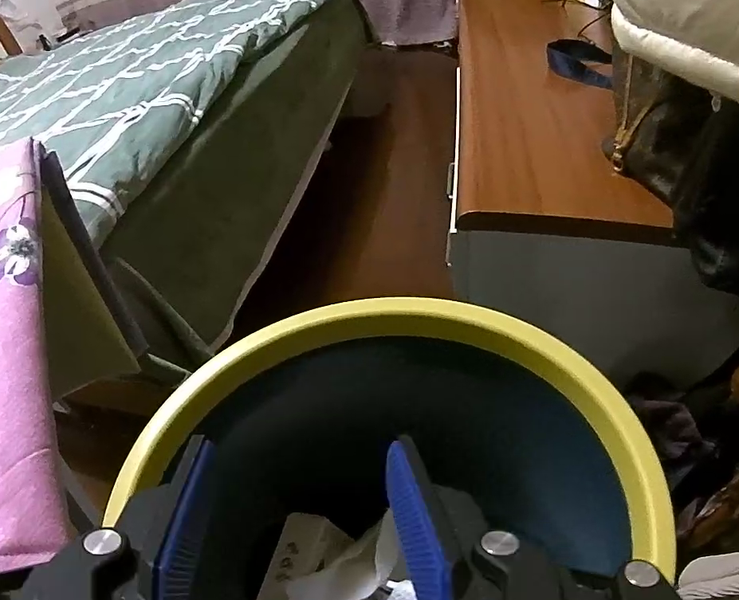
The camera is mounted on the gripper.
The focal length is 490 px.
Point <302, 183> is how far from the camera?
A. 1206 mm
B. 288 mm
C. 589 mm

A

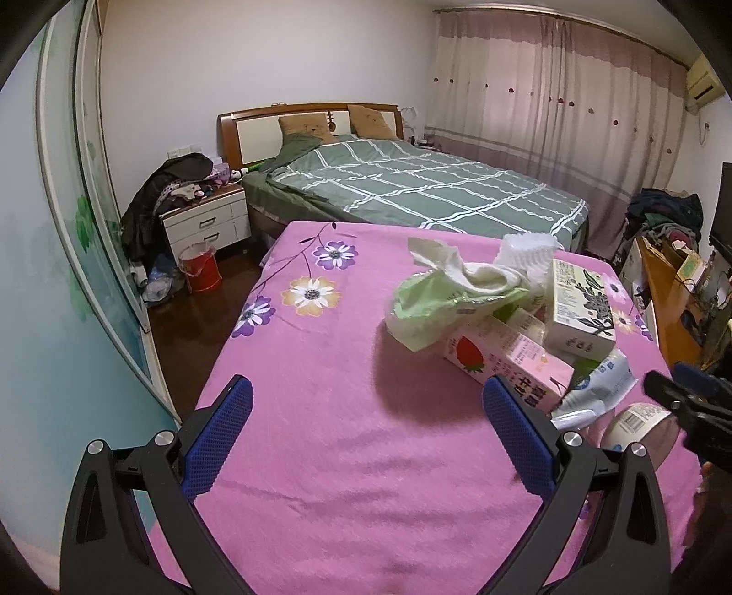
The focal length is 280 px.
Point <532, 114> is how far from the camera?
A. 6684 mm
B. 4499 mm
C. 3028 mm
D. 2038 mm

D

